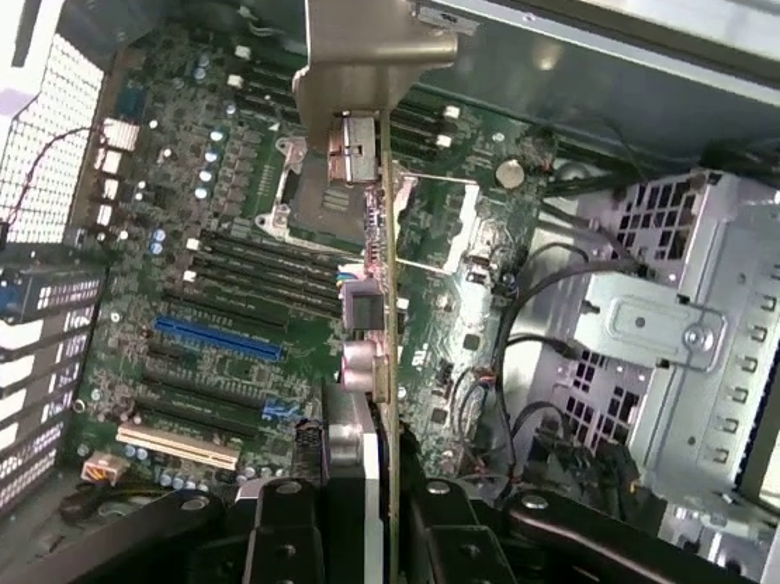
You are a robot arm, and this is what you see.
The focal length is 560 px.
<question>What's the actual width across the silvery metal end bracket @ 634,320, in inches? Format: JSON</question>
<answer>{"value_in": 1.9}</answer>
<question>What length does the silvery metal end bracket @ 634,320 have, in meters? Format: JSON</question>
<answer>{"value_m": 0.085}</answer>
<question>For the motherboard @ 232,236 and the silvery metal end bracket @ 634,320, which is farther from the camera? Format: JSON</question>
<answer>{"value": "motherboard"}</answer>
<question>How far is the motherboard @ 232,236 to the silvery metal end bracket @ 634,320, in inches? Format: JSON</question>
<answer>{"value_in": 10.2}</answer>
